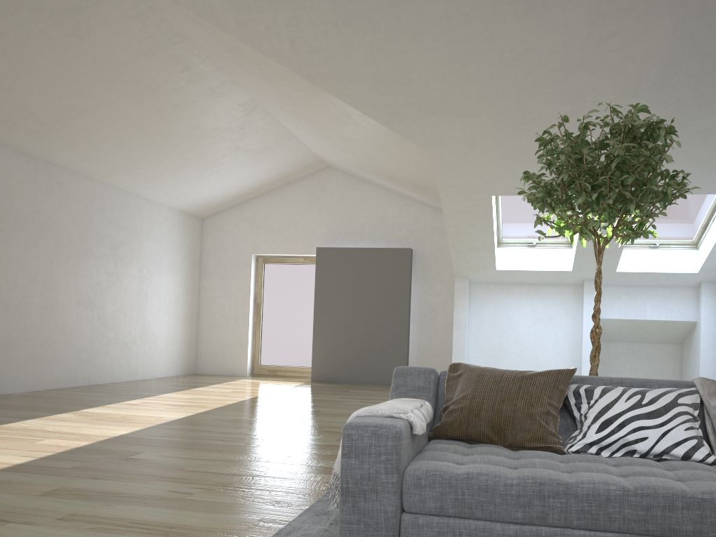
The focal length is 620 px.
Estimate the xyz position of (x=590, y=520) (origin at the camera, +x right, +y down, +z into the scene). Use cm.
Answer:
(70, 76, 179)

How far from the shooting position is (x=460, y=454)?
2.25m

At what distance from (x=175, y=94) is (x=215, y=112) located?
2.38 feet

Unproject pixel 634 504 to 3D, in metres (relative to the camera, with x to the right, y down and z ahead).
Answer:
(0.83, 0.70, 1.77)

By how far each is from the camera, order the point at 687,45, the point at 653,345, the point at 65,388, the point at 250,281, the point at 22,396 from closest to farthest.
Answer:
the point at 687,45, the point at 22,396, the point at 65,388, the point at 653,345, the point at 250,281

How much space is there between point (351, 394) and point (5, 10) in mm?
5460

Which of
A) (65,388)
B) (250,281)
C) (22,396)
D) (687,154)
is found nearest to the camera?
(687,154)

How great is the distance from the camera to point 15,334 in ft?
24.2

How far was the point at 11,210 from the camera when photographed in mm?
7389

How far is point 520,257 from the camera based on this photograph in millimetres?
8755

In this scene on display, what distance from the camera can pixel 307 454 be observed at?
4.17m

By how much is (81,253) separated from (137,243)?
4.04 feet

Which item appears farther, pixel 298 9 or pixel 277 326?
pixel 277 326

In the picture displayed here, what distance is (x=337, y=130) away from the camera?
7720mm

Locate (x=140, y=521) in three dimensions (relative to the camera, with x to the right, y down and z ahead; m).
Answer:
(-0.93, 1.08, 2.64)

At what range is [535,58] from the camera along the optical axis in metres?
5.39

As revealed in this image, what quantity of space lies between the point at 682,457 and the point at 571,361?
22.8ft

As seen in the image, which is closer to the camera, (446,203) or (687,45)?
(687,45)

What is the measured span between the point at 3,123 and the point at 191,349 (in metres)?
5.16

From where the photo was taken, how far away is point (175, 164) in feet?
29.8

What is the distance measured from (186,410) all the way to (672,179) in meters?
4.98

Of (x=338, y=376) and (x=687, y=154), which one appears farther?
(x=338, y=376)

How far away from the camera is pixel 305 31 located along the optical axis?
218 inches
